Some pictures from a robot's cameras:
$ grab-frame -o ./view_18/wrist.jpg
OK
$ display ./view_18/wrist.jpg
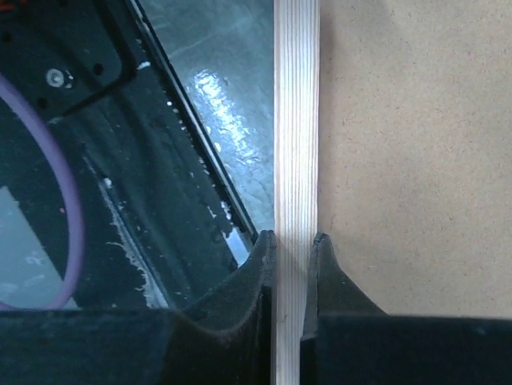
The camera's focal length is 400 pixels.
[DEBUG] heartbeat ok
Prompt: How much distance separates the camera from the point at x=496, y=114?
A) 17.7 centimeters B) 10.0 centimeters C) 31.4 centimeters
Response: A

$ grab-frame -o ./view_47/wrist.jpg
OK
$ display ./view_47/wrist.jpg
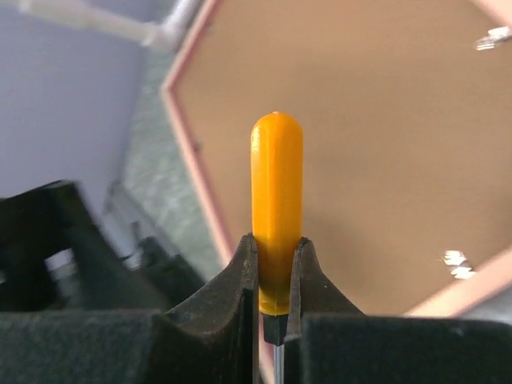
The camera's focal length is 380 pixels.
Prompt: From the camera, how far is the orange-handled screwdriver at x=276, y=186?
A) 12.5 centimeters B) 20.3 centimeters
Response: A

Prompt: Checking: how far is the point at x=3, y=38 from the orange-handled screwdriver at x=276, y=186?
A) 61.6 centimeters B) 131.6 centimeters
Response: A

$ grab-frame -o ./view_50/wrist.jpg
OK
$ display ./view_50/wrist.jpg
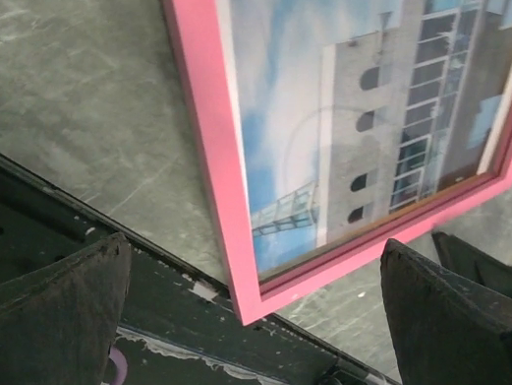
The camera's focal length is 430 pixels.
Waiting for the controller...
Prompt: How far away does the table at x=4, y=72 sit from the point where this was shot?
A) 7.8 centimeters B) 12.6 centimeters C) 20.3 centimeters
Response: C

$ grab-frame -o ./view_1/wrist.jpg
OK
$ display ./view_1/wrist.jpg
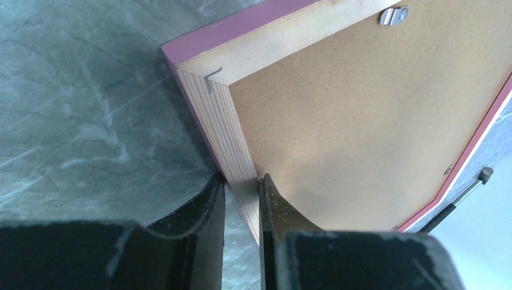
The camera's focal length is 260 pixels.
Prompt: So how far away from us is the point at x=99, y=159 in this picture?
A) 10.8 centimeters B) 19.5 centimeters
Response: A

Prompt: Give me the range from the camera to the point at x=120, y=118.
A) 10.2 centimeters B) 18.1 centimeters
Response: A

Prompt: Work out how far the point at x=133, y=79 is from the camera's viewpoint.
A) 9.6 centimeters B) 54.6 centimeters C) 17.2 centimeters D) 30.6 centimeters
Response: A

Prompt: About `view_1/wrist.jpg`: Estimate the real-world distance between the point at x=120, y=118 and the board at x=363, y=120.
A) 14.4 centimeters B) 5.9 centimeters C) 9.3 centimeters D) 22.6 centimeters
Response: A

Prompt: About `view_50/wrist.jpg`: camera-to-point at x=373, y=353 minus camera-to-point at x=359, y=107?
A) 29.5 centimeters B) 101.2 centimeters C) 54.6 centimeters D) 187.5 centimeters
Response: A

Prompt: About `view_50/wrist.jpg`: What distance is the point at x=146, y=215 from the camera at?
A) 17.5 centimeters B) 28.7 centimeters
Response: B

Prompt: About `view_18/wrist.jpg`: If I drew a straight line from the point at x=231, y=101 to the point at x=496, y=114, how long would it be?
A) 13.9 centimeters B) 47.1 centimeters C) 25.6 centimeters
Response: A

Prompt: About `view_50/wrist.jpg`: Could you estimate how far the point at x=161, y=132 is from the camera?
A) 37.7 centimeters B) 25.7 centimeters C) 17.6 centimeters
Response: B

